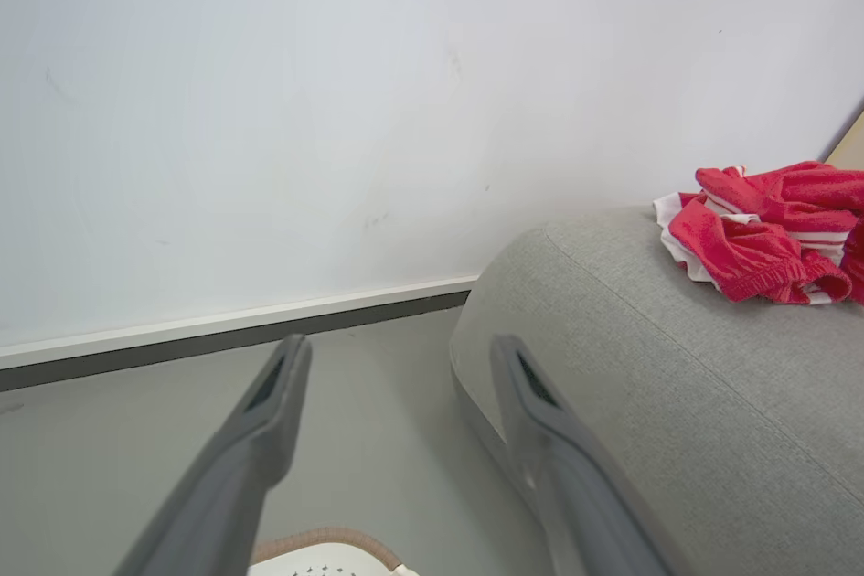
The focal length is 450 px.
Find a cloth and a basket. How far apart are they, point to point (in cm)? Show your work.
Cloth: at (810, 232), depth ~ 37.7 cm
Basket: at (330, 557), depth ~ 37.9 cm
Offset across the image ~ 50.6 cm
Depth offset = 37.9 - 37.7 = 0.2 cm
Straight-line distance = sqrt(offset across the image**2 + depth offset**2) = sqrt(50.6**2 + 0.2**2) = 50.6 cm
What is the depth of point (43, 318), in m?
0.53
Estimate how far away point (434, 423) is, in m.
0.67
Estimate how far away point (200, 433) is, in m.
0.57
